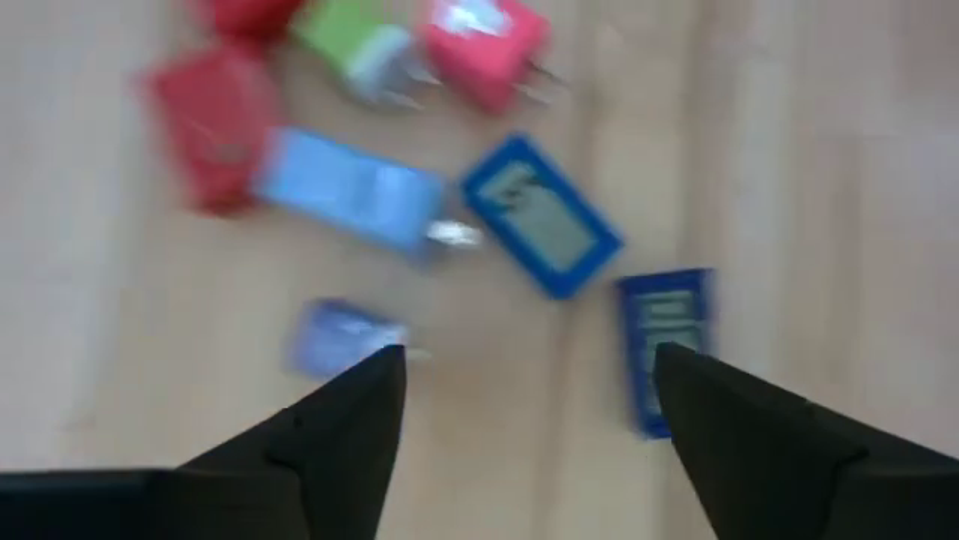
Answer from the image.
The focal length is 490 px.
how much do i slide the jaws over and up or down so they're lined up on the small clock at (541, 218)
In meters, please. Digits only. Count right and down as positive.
[+0.013, -0.010]
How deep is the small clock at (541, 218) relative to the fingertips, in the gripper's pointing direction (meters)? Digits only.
0.094
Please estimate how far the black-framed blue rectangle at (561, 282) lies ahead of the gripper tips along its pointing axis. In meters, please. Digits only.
0.084
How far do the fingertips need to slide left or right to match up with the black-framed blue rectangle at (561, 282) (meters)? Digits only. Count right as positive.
+0.020
